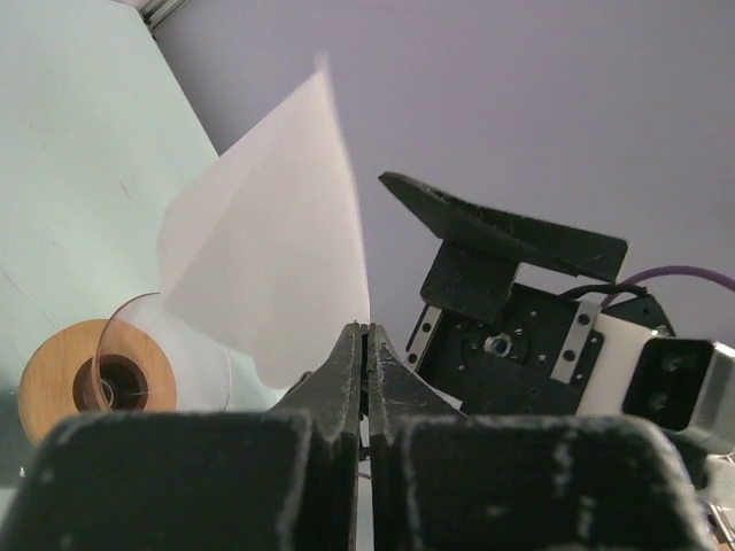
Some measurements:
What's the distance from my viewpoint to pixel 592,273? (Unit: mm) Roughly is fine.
218mm
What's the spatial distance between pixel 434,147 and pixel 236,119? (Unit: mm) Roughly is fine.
393mm
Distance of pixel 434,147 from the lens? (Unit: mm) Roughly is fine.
792mm
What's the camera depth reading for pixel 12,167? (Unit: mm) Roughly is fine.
494mm
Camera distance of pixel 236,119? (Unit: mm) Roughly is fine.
874mm
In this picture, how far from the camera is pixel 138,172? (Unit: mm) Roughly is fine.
649mm
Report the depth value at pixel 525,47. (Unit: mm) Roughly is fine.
703mm
